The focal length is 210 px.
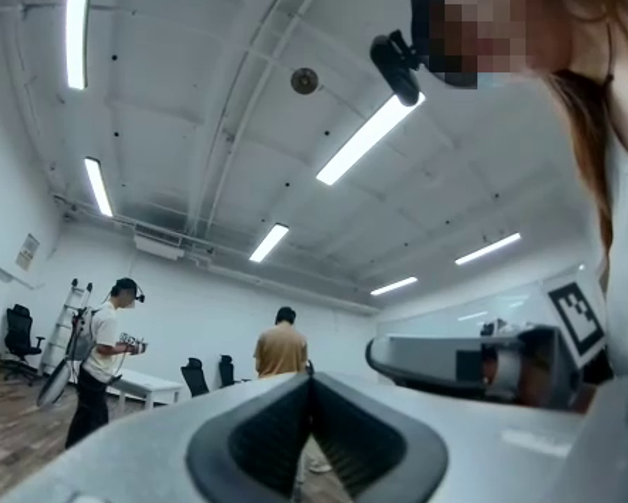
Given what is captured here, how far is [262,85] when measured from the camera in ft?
5.58

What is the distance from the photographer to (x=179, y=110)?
1837 millimetres

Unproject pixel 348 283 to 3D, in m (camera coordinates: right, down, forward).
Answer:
(0.815, 0.738, 4.909)

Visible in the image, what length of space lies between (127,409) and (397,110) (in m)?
4.45

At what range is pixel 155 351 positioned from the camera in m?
2.75

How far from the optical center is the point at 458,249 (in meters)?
4.38

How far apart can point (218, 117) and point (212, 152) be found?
45.9cm

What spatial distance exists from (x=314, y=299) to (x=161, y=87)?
15.481 ft

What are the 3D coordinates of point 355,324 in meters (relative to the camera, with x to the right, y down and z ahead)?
(1.133, 1.934, 5.447)

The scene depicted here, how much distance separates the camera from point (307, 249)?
462.6cm

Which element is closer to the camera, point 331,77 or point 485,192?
point 331,77

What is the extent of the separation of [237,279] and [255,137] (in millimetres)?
2754

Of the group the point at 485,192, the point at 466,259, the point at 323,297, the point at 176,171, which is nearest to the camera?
the point at 176,171

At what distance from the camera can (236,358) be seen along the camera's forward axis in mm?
3461

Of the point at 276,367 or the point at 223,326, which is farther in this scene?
the point at 223,326

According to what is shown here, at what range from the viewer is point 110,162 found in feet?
7.16

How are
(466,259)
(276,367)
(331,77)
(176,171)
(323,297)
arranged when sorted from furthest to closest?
1. (323,297)
2. (466,259)
3. (176,171)
4. (331,77)
5. (276,367)

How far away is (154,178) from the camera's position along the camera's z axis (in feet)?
8.51

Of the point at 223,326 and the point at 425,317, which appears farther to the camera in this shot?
the point at 425,317

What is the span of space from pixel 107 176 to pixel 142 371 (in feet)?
10.29

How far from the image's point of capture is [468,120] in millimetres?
2058

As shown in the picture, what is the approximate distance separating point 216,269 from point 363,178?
2871mm

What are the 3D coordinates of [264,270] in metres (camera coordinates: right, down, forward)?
(-0.997, 0.387, 4.261)
